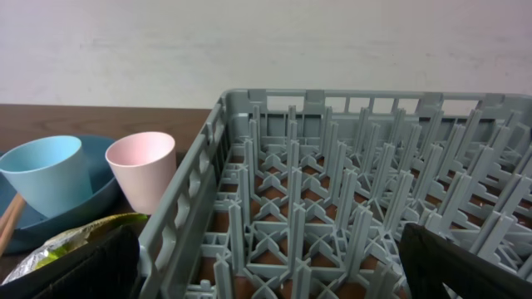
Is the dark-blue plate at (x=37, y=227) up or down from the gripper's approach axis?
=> Down.
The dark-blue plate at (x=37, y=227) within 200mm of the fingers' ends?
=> No.
